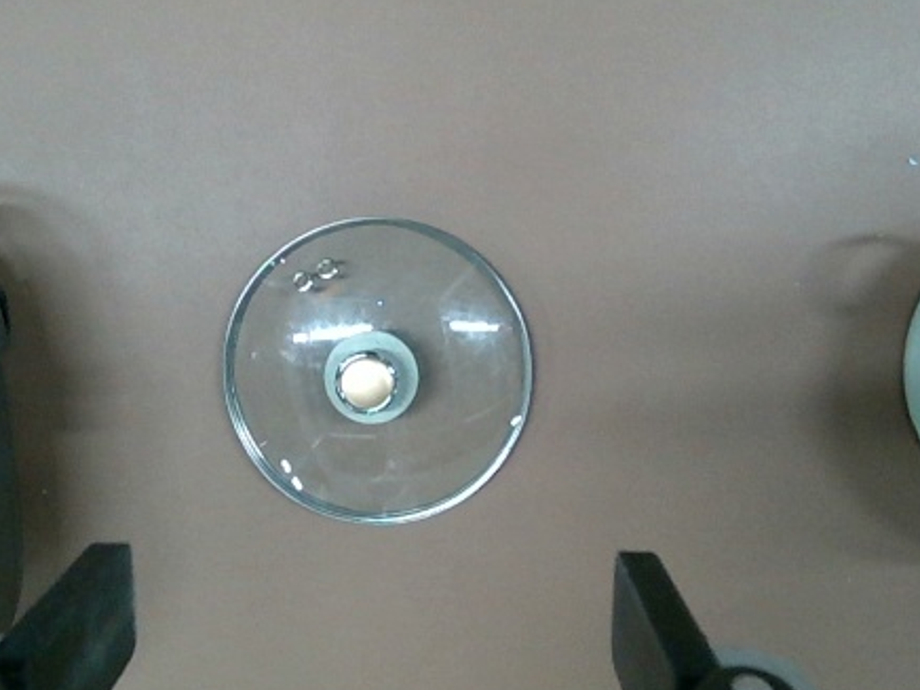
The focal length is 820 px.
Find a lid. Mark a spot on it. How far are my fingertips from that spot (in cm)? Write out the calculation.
Where the fingertips would meet: pixel (375, 596), depth ~ 16.4 cm
Lid: pixel (374, 351), depth ~ 60.7 cm
Forward = object depth - fingertip depth = 60.7 - 16.4 = 44.3 cm
Right of the fingertips ~ -2.8 cm
Down from the fingertips ~ -1.5 cm
Total distance = sqrt(forward**2 + right**2 + down**2) = sqrt(44.3**2 + (-2.8)**2 + (-1.5)**2) = 44.4 cm
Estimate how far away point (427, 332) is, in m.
0.64
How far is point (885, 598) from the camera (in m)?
0.64
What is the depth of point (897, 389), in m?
0.63
